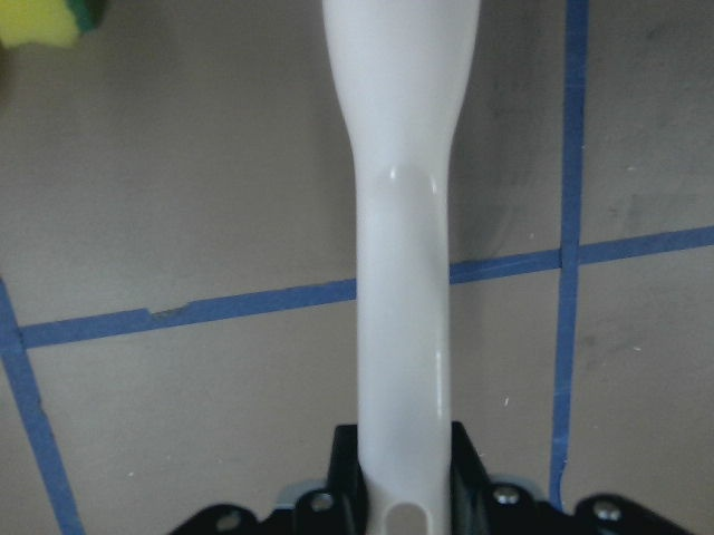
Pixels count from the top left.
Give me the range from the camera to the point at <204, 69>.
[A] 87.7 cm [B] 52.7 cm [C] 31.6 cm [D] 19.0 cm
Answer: D
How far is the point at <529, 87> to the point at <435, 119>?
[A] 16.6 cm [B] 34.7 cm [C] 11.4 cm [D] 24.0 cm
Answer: C
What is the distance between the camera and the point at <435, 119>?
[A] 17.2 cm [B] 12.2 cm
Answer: B
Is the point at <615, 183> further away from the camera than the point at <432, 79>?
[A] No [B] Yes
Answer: B
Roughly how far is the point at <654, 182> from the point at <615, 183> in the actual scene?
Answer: 2.0 cm
